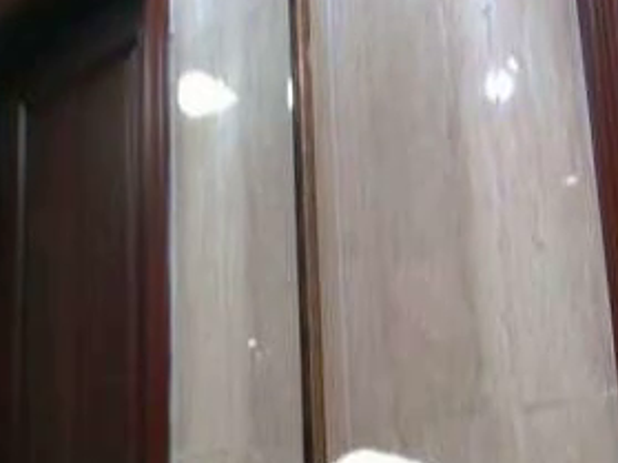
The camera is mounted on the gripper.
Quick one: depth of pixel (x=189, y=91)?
About 1.381 meters from the camera.
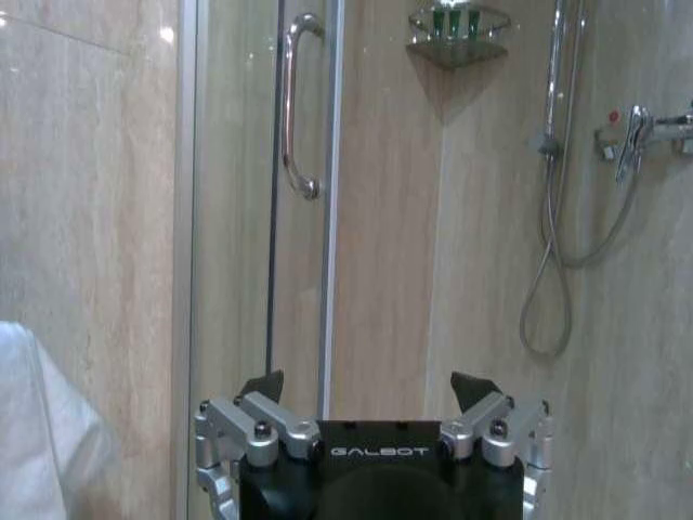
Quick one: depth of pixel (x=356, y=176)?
About 1.027 meters from the camera.
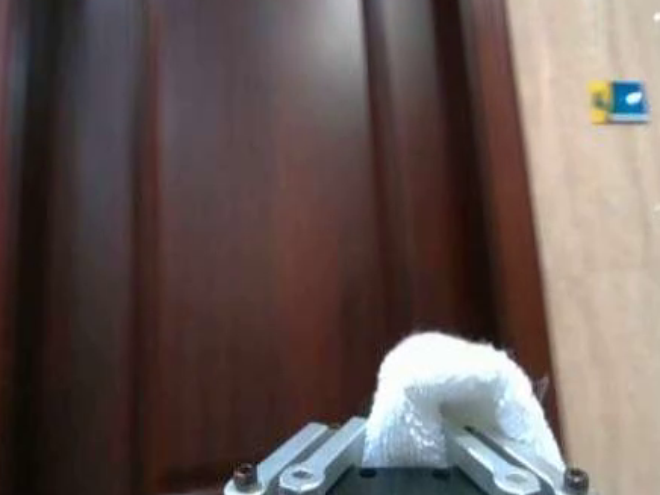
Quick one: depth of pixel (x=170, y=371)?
About 0.796 meters from the camera.
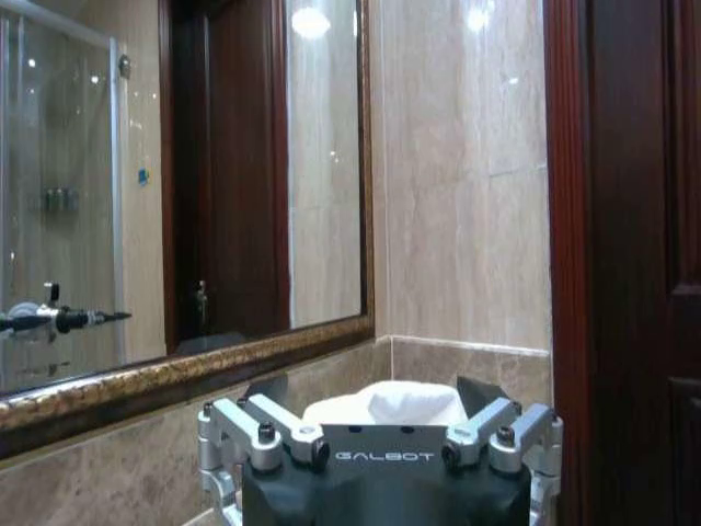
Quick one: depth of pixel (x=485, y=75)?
About 0.809 meters from the camera.
